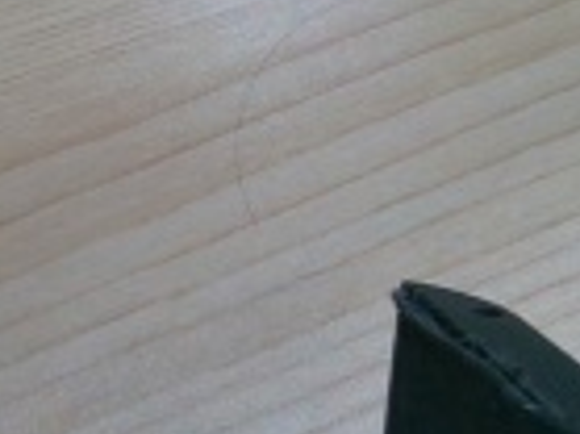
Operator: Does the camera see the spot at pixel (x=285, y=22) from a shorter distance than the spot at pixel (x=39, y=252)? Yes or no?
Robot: no
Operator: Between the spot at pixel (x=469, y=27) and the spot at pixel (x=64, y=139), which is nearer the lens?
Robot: Looks like the spot at pixel (x=64, y=139).
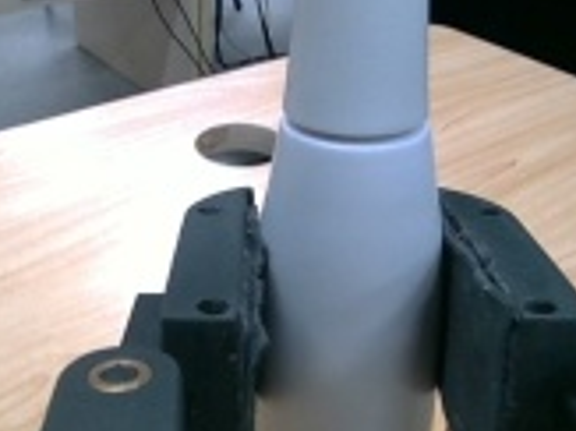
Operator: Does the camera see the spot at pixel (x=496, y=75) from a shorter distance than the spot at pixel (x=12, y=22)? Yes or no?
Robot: yes
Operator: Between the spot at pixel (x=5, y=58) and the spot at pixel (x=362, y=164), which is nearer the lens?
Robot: Looks like the spot at pixel (x=362, y=164).
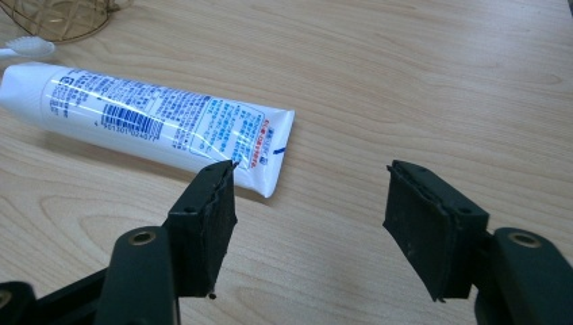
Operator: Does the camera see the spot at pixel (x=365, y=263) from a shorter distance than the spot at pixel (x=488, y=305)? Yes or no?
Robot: no
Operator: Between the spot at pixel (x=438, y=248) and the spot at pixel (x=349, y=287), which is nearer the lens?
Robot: Looks like the spot at pixel (x=438, y=248).
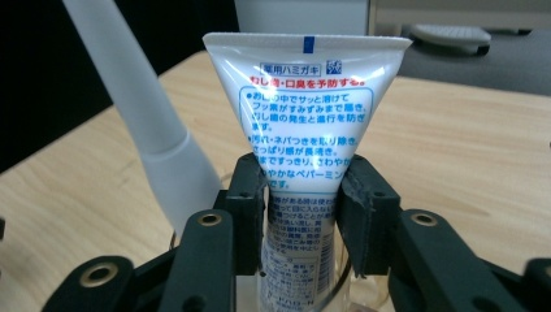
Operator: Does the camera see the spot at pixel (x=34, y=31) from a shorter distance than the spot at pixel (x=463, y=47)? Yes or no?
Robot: yes
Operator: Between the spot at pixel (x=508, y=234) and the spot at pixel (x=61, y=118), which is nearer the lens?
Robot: Looks like the spot at pixel (x=508, y=234).
